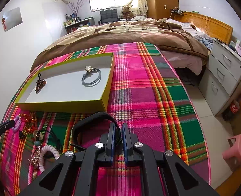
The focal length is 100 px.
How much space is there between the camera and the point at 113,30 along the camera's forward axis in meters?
0.767

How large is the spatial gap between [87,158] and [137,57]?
0.266 m

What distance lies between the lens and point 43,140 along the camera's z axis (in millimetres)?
121

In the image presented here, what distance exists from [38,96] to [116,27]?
1023 millimetres

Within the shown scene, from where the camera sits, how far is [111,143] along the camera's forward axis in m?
0.076

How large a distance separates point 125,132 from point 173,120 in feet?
0.264

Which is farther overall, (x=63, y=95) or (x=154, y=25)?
(x=154, y=25)

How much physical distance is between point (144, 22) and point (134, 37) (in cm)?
68.4

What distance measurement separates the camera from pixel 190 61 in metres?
0.604

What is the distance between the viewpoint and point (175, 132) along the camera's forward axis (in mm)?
115

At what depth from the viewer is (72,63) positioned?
0.784 ft

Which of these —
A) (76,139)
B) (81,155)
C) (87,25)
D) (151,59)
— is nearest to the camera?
(81,155)

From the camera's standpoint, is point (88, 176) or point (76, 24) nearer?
point (88, 176)

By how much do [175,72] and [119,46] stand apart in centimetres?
22.7

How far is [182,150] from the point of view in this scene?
0.317 feet

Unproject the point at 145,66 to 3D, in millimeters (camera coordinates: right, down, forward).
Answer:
(59, -76, 223)

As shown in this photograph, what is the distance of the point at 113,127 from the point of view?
0.101 meters

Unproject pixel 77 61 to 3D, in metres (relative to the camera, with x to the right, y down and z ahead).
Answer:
(-0.115, -0.099, 0.237)

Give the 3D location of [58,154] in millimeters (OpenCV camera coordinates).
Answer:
(-86, 78, 100)

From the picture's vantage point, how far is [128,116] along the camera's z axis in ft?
0.462

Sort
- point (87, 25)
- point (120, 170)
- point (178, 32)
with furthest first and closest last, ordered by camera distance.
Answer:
1. point (87, 25)
2. point (178, 32)
3. point (120, 170)

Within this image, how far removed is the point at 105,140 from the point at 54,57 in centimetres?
81.6

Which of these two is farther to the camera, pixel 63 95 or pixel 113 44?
pixel 113 44
